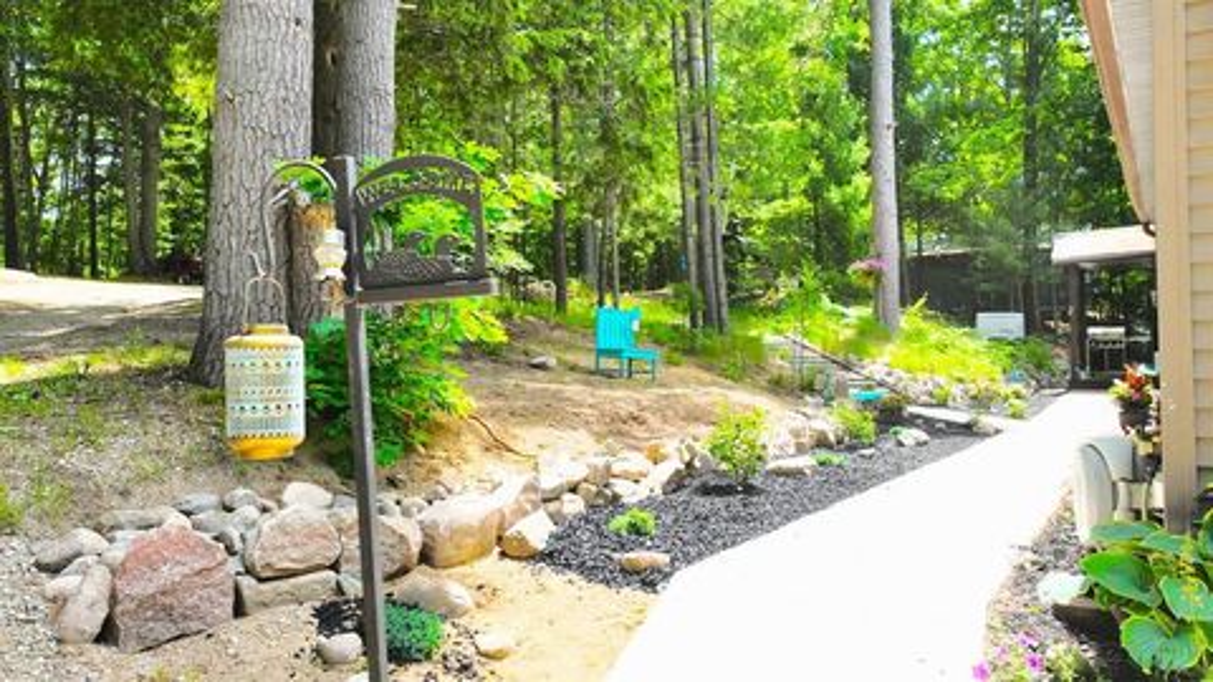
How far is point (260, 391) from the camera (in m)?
2.084
